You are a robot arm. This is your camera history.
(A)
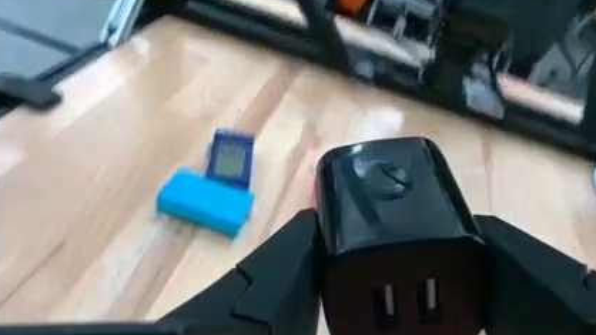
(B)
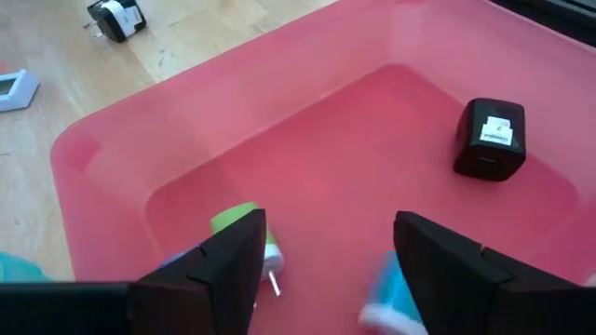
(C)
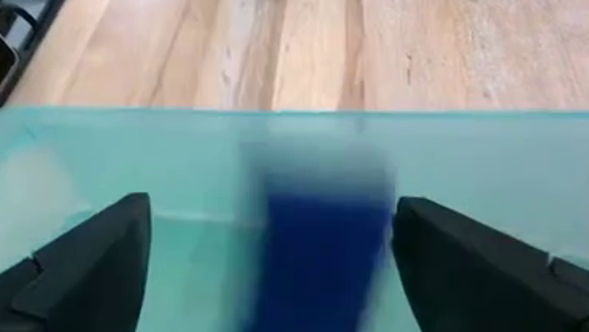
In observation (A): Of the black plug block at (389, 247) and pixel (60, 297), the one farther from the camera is pixel (60, 297).
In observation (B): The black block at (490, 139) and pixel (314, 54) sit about 12 cm from each other.
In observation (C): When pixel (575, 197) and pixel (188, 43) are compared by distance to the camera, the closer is pixel (575, 197).
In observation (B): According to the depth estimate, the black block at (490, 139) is 17 cm from the camera.
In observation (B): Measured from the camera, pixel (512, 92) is 19 cm away.
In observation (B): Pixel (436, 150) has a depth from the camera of 20 cm.
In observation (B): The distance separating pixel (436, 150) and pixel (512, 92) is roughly 6 cm.
